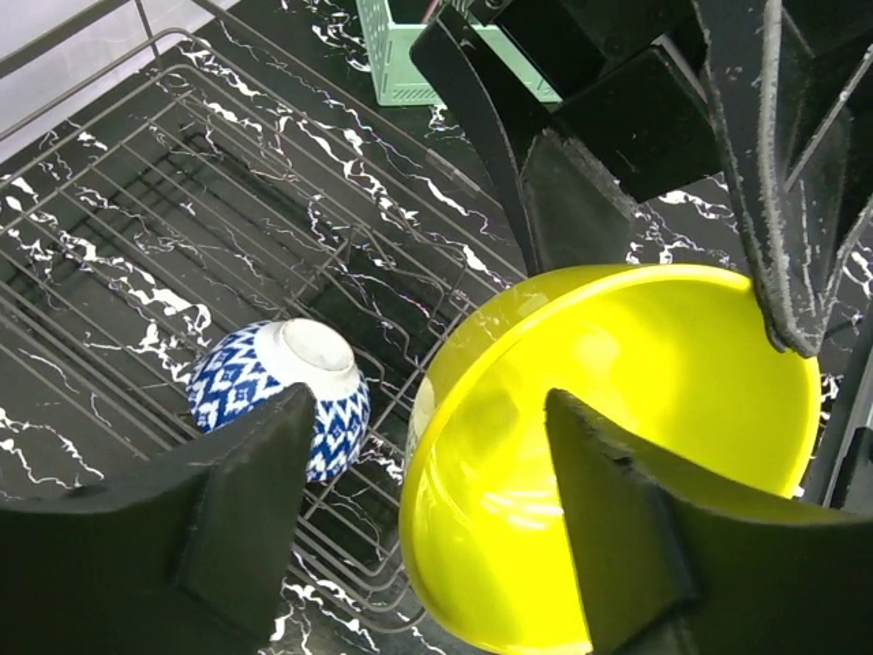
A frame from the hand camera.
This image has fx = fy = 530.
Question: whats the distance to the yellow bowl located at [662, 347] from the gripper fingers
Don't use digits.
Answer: seven centimetres

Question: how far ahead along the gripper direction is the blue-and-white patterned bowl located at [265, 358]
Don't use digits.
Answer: ten centimetres

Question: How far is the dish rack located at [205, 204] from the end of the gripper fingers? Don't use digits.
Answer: thirty-seven centimetres

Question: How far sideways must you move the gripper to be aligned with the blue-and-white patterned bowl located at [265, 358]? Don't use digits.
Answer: left by ten centimetres

